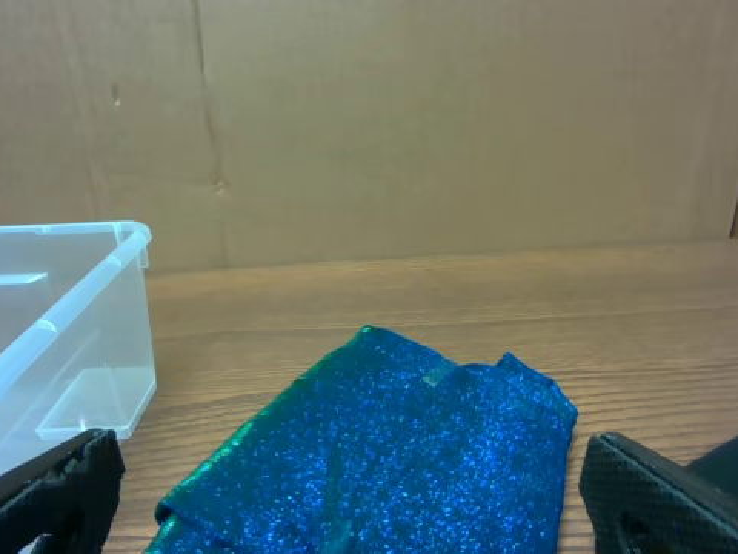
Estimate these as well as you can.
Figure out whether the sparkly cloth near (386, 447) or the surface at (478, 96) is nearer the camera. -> The sparkly cloth near (386, 447)
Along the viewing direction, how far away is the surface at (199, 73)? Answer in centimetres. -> About 54.4 cm
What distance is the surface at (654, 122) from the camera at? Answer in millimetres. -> About 623 mm
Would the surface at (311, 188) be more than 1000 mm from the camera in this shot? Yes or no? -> No
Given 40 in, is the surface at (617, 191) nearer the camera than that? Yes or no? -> Yes
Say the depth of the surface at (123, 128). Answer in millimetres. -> About 557 mm
